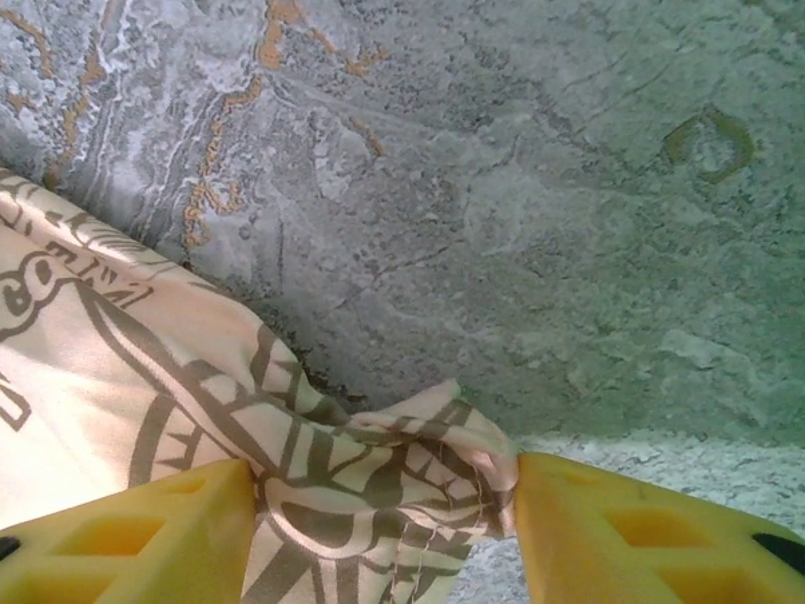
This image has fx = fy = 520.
Relative to the end effector, the inside-out t-shirt at <111, 390> falls on the left.
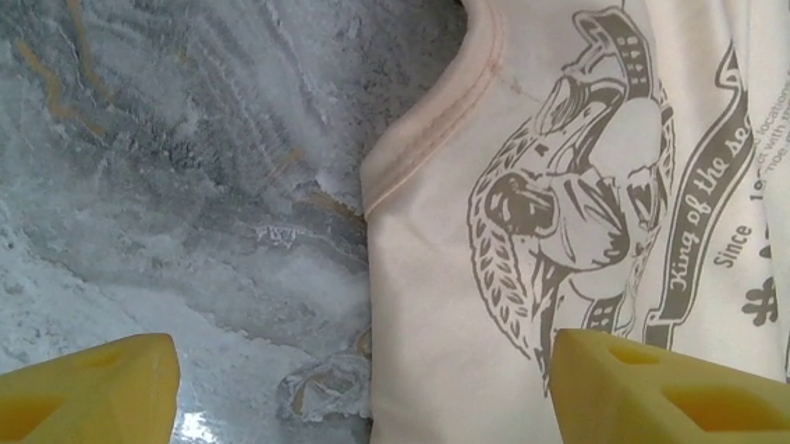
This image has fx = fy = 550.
Relative to the end effector, the pale t-shirt at <570, 170> falls on the right.
